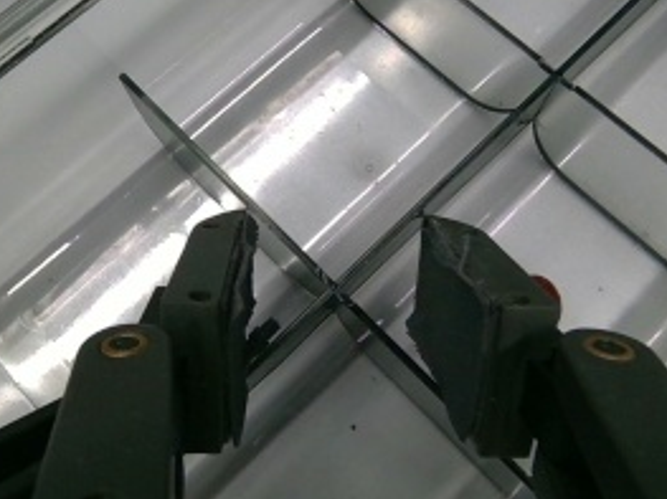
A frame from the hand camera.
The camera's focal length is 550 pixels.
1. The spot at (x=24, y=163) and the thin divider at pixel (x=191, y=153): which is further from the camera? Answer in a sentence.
Of the pair the spot at (x=24, y=163) and the thin divider at pixel (x=191, y=153), the one farther out is the spot at (x=24, y=163).
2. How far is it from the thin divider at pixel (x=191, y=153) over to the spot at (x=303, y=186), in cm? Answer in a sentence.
The segment joining the thin divider at pixel (x=191, y=153) and the spot at (x=303, y=186) has a length of 3.0 cm.
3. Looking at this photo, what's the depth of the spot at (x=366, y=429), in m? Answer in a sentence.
The spot at (x=366, y=429) sits 0.113 m from the camera.
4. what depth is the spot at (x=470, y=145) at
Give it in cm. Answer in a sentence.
The camera is separated from the spot at (x=470, y=145) by 13.0 cm.
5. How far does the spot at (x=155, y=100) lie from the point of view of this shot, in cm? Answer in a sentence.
From the lens, the spot at (x=155, y=100) is about 13.2 cm away.
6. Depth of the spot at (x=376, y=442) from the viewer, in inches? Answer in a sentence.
The distance from the camera to the spot at (x=376, y=442) is 4.4 in.
